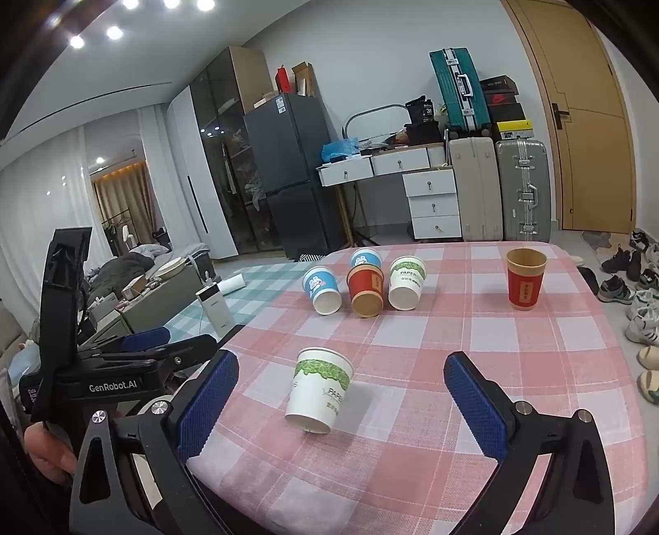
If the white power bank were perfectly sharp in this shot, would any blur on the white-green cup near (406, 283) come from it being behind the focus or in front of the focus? in front of the focus
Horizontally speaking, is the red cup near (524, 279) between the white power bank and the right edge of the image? yes
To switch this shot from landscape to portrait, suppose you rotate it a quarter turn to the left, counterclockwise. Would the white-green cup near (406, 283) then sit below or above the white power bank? above
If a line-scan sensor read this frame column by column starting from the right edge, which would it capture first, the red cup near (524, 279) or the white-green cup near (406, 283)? the red cup
